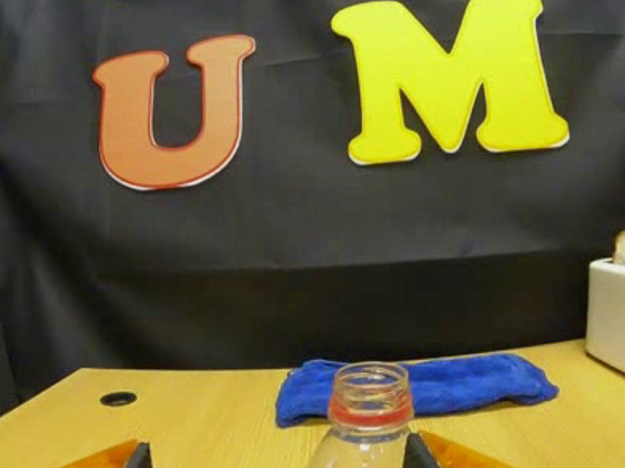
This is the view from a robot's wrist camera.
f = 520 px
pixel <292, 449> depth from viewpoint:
48.4 cm
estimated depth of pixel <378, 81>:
74.3 cm
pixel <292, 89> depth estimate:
76.4 cm
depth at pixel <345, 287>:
74.6 cm
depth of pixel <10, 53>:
83.3 cm
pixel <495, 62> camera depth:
71.5 cm
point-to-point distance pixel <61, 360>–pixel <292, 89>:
67.3 cm
